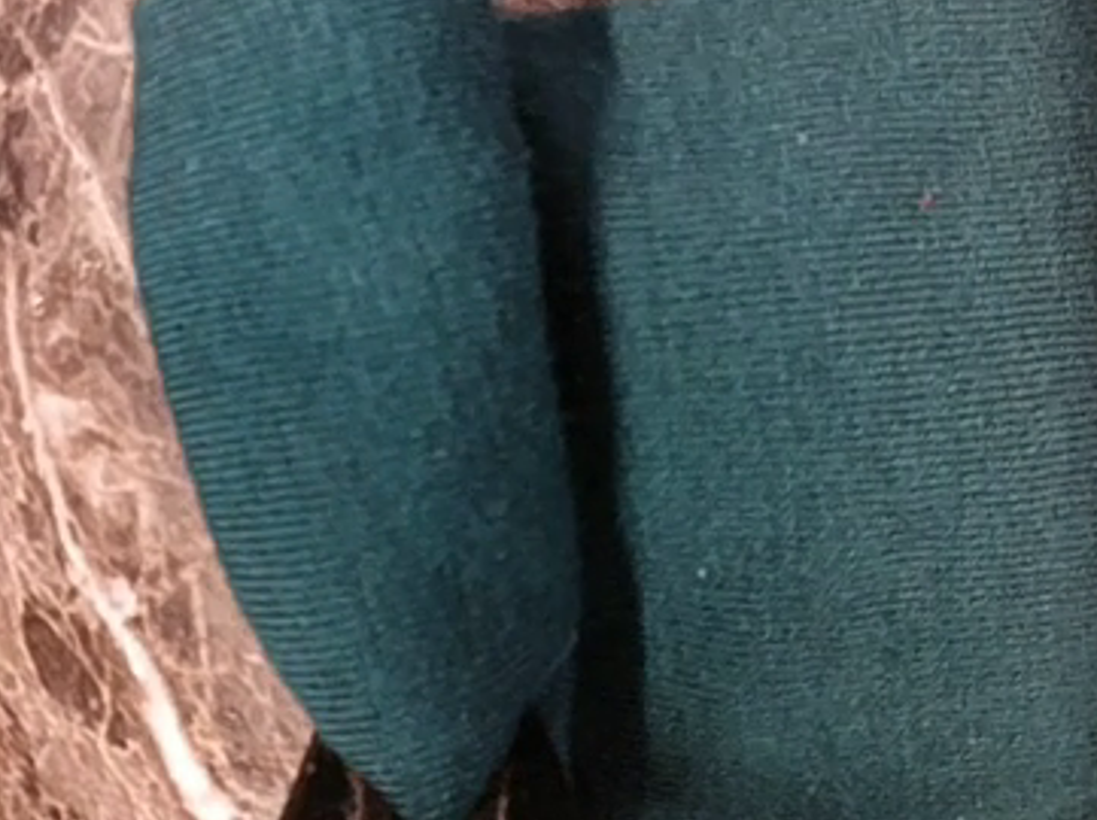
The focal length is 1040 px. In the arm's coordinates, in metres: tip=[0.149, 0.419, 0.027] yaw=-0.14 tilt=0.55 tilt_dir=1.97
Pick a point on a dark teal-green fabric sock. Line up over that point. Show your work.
Dark teal-green fabric sock: pixel (852, 378)
Where the gripper would land: (433, 768)
Offset right in the image ≈ 0.031 m
Offset up in the image ≈ 0.032 m
Image right, in the arm's axes = (cos(yaw), sin(yaw)) = (cos(-0.14), sin(-0.14)) = (0.990, -0.140)
Image up, in the arm's axes = (-sin(yaw), cos(yaw)) = (0.140, 0.990)
Move = offset right × image right + offset up × image up = 0.031 × (0.990, -0.140) + 0.032 × (0.140, 0.990) = (0.035, 0.027) m
New position = tip + move = (0.149, 0.419) + (0.035, 0.027) = (0.184, 0.446) m
Distance to move = √(0.035² + 0.027²) = 0.044 m
Lined up to begin with (within 0.02 m)? 0.044 ≥ 0.02, so no
